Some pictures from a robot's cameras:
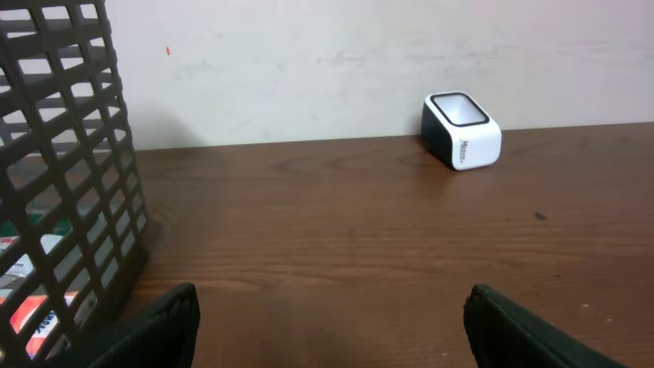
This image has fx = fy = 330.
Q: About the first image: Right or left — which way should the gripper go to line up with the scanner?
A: right
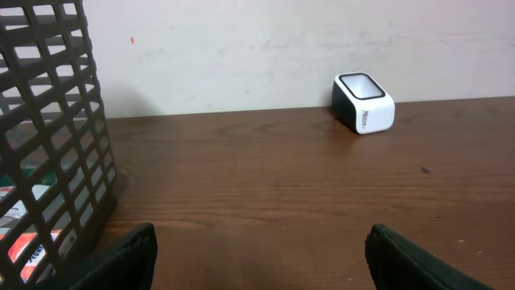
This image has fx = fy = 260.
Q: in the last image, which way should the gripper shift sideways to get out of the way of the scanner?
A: left
